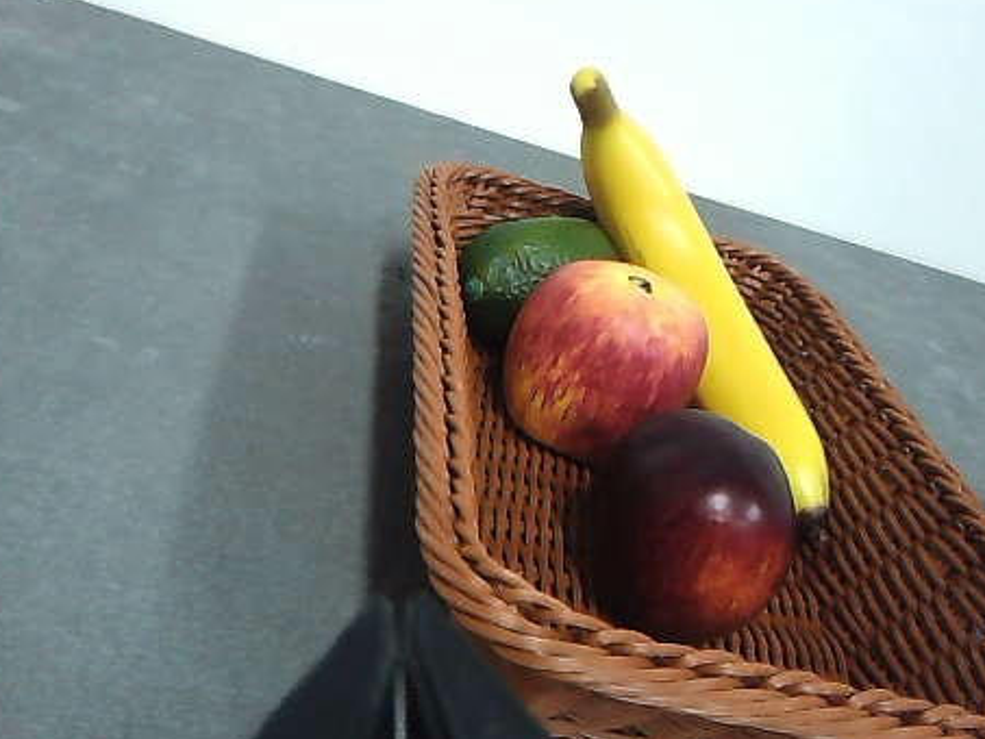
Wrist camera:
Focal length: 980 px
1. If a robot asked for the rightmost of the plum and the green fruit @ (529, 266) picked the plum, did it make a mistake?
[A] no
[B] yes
[A]
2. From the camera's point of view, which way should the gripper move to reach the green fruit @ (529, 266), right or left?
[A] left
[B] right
[B]
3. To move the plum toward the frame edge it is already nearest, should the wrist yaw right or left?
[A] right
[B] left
[B]
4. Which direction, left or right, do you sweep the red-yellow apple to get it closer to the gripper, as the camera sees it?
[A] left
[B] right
[A]
